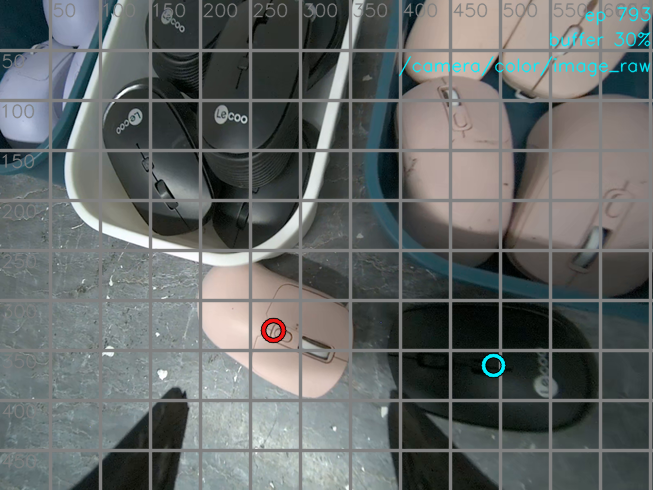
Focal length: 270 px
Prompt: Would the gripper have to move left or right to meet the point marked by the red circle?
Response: Left

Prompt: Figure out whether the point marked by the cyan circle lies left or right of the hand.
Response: Right

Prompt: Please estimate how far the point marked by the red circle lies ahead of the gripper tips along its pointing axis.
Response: Roughly 57mm

